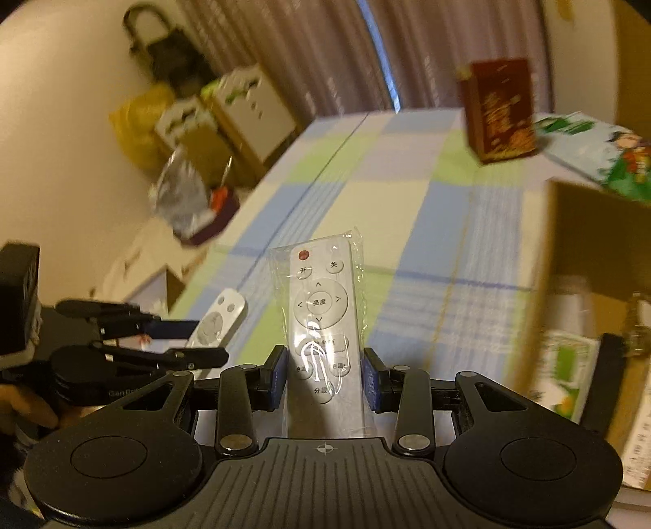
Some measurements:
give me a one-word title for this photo remote
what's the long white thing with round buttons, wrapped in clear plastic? it's a remote control still in its plastic sleeve.
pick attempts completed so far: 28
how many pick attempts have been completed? 28 pick attempts have been completed so far.
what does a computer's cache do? it keeps often-used data close at hand so the computer can get to it faster.
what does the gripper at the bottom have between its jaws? a white remote in clear plastic
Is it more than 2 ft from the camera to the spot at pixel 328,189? No
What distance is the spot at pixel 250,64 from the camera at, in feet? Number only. 5
